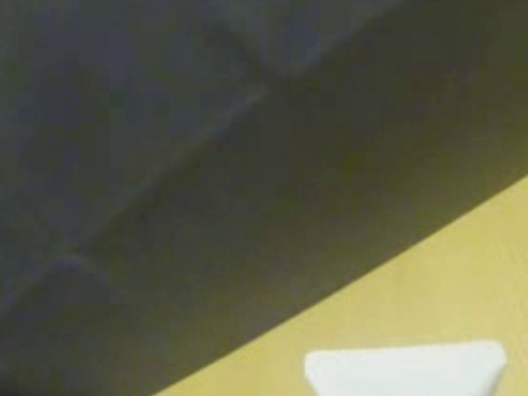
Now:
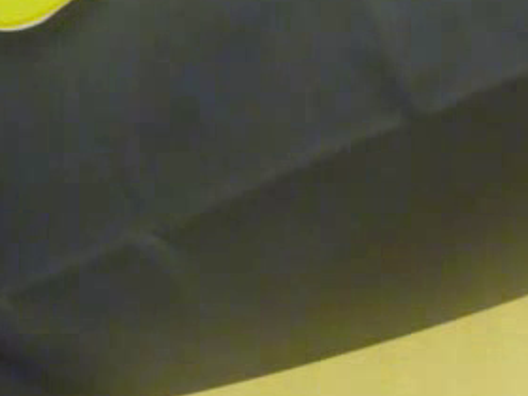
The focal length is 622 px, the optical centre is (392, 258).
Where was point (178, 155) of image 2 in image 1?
[71, 171]
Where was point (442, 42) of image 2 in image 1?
[288, 1]
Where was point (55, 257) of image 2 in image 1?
out of view
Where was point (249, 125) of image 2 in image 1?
[127, 126]
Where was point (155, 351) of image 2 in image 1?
[121, 352]
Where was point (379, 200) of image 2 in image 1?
[277, 168]
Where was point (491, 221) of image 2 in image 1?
[391, 164]
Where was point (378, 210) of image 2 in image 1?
[278, 178]
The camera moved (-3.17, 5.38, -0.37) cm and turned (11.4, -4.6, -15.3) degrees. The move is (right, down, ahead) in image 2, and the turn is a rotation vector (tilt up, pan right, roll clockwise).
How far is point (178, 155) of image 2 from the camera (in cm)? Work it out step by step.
Match in image 1: (71, 171)
Lens distortion: too large to triangulate
Estimated depth ≈ 54.3 cm
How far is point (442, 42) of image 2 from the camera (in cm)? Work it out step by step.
Match in image 1: (288, 1)
Lens distortion: too large to triangulate
Estimated depth ≈ 43.7 cm
